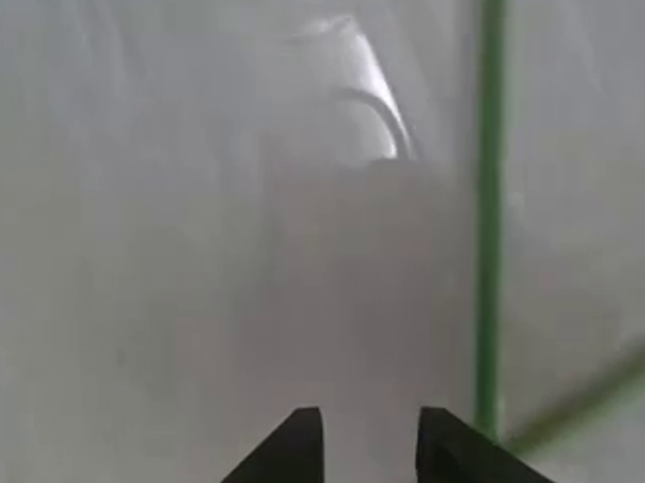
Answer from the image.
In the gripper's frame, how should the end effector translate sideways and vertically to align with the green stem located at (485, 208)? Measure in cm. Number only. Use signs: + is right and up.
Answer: (2.3, 3.5)
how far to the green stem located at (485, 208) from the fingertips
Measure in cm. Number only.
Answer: 5.2
